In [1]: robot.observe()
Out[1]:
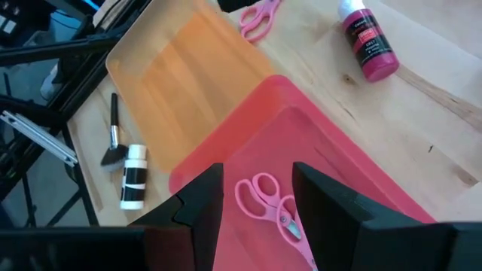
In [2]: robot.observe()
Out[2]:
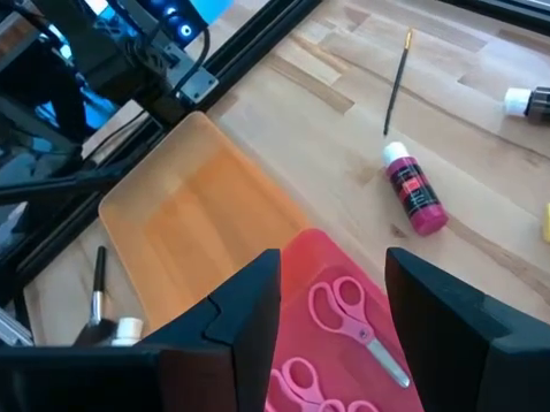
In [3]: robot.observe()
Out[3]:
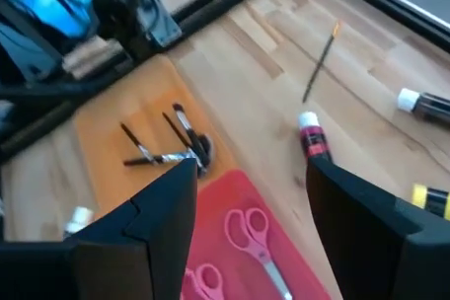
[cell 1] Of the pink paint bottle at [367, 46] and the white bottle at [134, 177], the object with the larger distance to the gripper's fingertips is the white bottle.
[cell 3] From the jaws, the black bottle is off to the right as seen in the photo.
